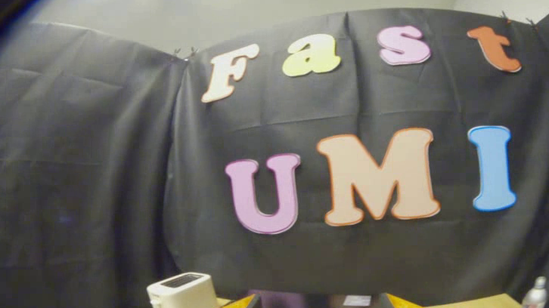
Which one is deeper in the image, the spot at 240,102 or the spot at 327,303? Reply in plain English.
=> That would be the spot at 240,102.
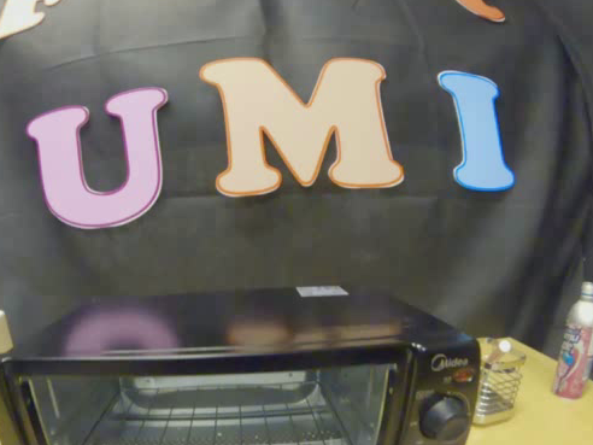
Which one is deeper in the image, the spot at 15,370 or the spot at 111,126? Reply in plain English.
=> That would be the spot at 111,126.
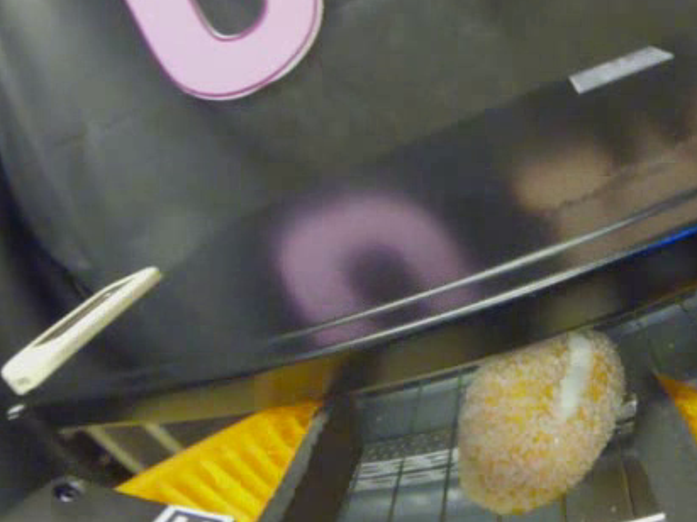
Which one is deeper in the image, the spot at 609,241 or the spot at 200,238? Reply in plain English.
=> That would be the spot at 200,238.
